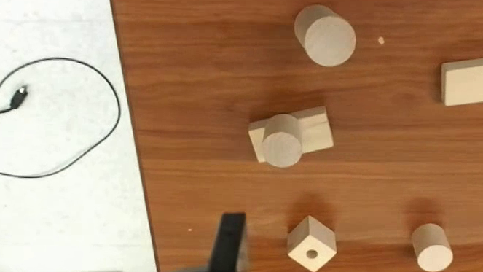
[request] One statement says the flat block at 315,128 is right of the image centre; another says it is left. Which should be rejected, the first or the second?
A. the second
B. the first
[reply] A
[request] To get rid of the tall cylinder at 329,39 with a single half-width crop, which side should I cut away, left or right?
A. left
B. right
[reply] B
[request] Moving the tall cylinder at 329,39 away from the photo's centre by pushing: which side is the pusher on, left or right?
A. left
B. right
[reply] A
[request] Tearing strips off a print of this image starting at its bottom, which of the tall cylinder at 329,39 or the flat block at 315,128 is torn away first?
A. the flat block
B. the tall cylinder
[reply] A
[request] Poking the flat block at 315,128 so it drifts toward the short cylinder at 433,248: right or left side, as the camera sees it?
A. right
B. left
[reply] B
